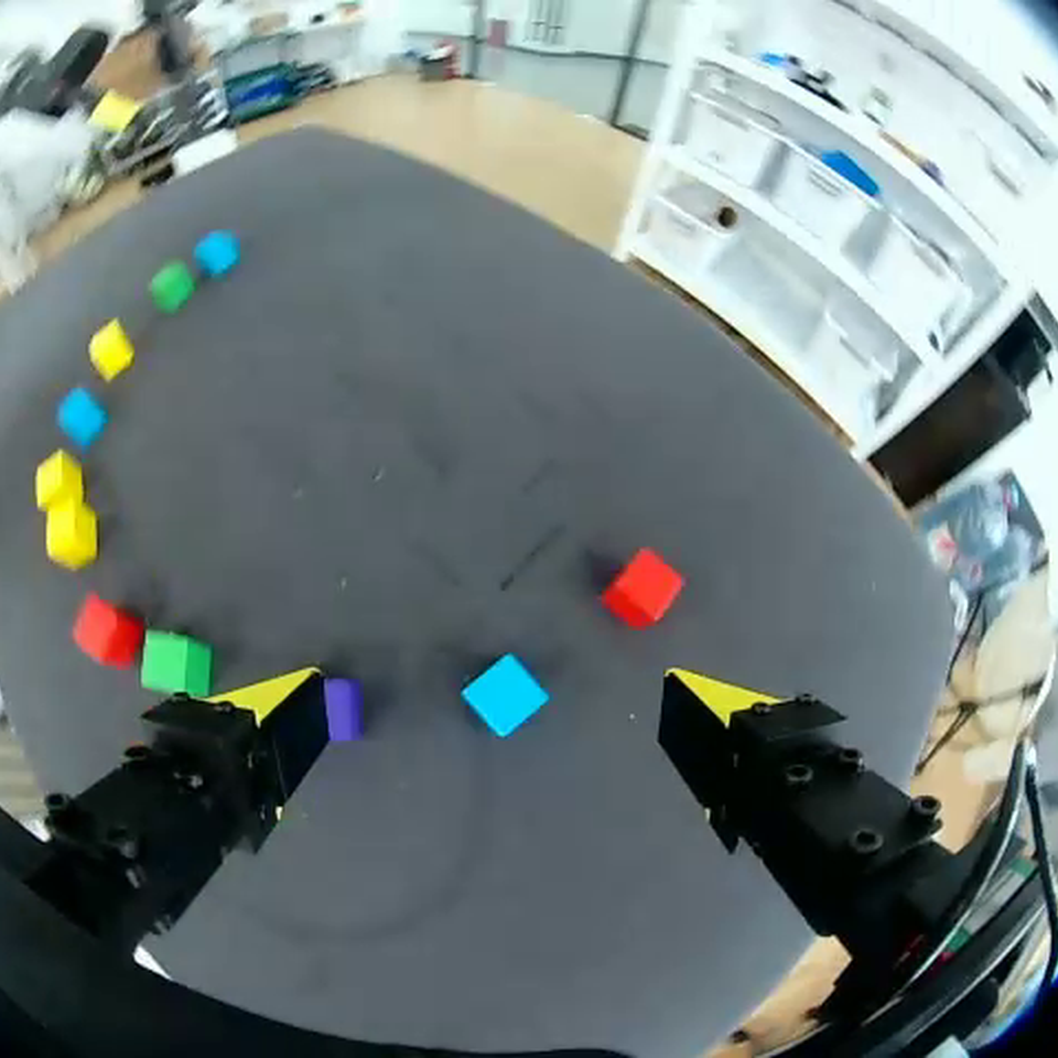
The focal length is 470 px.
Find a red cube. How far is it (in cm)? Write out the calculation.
Pixel: (644, 589)
Edges: (621, 618), (665, 565)
Size in the image = √((665 − 621)² + (618 − 565)²) = 69 px
Actual size ≈ 3.8 cm
Distance = focal length × actual size / size in the image = 470 × 3.8 / 69 = 25.9 cm
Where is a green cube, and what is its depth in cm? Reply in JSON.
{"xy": [175, 660], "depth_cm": 18.7}
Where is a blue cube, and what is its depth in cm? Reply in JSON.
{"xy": [503, 695], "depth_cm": 20.7}
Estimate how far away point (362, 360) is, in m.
0.319
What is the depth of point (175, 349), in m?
0.307
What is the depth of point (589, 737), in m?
0.232
